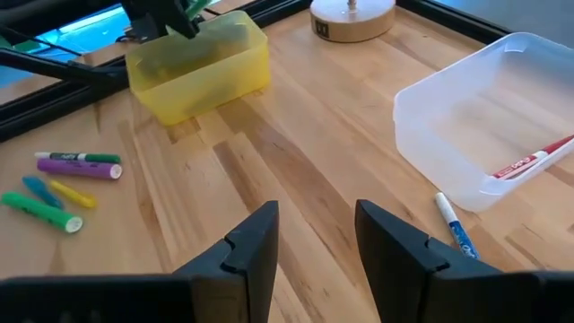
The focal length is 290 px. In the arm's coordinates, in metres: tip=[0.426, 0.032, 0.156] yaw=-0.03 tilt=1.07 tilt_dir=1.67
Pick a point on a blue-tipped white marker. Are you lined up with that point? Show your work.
Blue-tipped white marker: pixel (453, 225)
Spot straight below the gripper: (349, 311)
Offset right in the image ≈ 0.098 m
Offset up in the image ≈ 0.065 m
Image right, in the arm's axes = (cos(yaw), sin(yaw)) = (cos(-0.03), sin(-0.03)) = (1.000, -0.030)
Image up, in the arm's axes = (-sin(yaw), cos(yaw)) = (0.030, 1.000)
Move = offset right × image right + offset up × image up = 0.098 × (1.000, -0.030) + 0.065 × (0.030, 1.000) = (0.100, 0.062) m
Goal = tip + move = (0.426, 0.032) + (0.100, 0.062) = (0.526, 0.094) m
Length of the move = √(0.100² + 0.062²) = 0.118 m
Lined up (within 0.02 m)? 0.118 ≥ 0.02, so no
